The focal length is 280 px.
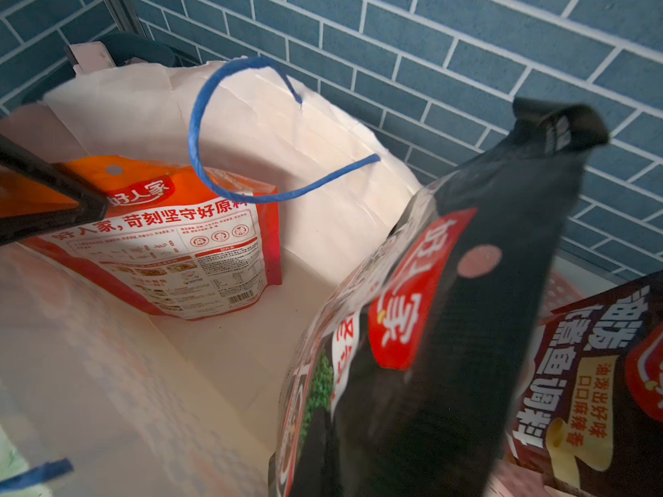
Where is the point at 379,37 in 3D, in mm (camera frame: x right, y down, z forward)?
(66, -273, 399)

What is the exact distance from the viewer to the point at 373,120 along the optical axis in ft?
1.640

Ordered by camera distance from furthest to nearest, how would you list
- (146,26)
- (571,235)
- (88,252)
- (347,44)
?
(146,26)
(571,235)
(347,44)
(88,252)

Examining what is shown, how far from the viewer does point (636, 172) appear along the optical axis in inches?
14.48

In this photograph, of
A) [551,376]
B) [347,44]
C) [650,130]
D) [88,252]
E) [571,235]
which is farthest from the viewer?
[571,235]

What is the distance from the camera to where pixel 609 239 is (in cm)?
45.1

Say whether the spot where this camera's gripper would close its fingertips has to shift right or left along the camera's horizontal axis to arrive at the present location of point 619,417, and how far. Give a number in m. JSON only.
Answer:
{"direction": "right", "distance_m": 0.203}

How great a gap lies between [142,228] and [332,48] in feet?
1.283

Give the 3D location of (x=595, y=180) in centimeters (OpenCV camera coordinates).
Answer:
(36.4, -8.7, 39.8)

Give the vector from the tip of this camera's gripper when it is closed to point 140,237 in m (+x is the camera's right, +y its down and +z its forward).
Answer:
(-0.141, -0.061, 0.110)

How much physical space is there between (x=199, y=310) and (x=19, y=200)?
227mm

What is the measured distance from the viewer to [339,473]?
0.063 metres

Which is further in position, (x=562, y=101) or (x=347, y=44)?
(x=347, y=44)

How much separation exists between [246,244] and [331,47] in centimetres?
34.6

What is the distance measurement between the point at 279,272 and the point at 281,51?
36.1 cm

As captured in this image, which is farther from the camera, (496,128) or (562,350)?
(496,128)

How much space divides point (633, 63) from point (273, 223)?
0.399 metres

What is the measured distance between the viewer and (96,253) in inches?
8.16

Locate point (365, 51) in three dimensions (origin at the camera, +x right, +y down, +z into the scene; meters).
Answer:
(0.049, -0.270, 0.422)

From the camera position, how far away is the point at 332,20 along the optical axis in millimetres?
411

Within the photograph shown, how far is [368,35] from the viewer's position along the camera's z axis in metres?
0.403

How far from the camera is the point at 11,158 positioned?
0.410 feet

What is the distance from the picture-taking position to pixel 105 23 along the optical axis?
539 mm

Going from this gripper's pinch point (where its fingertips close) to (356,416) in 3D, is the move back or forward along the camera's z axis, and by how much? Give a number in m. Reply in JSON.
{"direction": "back", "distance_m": 0.019}

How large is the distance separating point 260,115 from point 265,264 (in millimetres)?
152

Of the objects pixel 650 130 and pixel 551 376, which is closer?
pixel 551 376

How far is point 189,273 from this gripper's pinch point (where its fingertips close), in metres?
0.218
